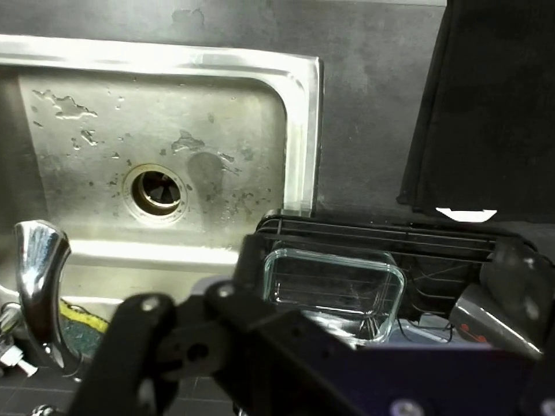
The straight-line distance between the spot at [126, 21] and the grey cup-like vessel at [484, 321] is 56.3 centimetres.
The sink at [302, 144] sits 55.6 centimetres from the camera.
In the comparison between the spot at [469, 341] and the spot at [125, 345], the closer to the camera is the spot at [125, 345].
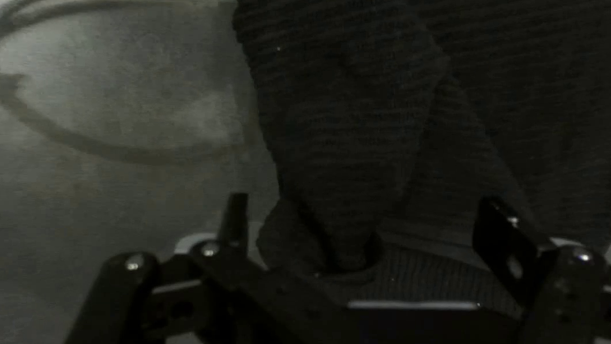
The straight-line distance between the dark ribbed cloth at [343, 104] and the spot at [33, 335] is 26.6 centimetres.
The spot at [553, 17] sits 25.8 centimetres from the camera.
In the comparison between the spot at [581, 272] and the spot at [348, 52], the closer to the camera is the spot at [581, 272].
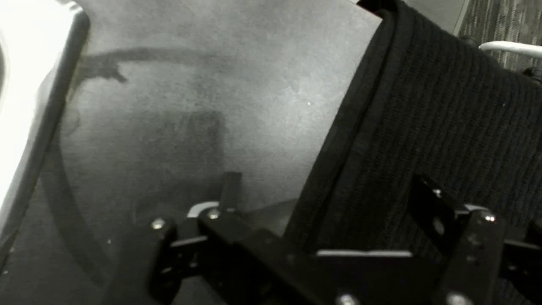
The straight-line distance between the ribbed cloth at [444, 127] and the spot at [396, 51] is 5.3 centimetres.
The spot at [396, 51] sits 17.0 centimetres from the camera.
